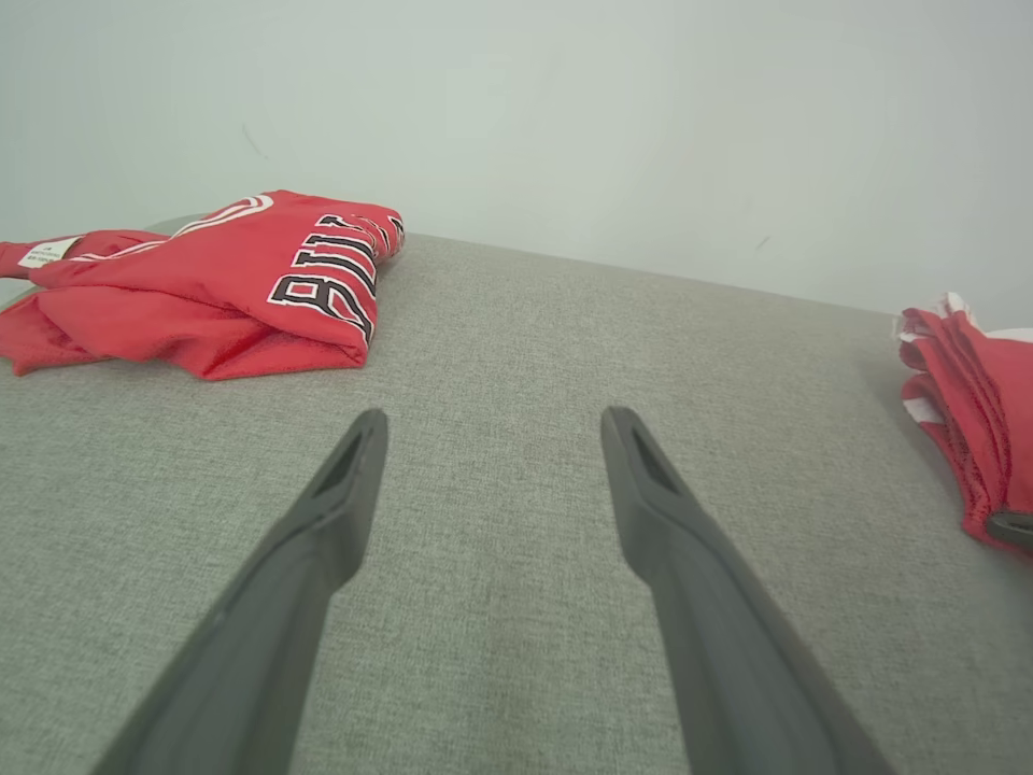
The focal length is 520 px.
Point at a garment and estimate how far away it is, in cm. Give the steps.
Position in the image: (236, 297)
Endpoints: (10, 306), (375, 273)
Size in the image = √((375 - 10)² + (306 - 273)²) = 366 px
Actual size ≈ 19.0 cm
Distance from the camera = focal length · actual size / size in the image = 520 · 19.0 / 366 = 27.0 cm
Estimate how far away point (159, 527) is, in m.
0.189
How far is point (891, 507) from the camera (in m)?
0.231
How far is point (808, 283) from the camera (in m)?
0.593
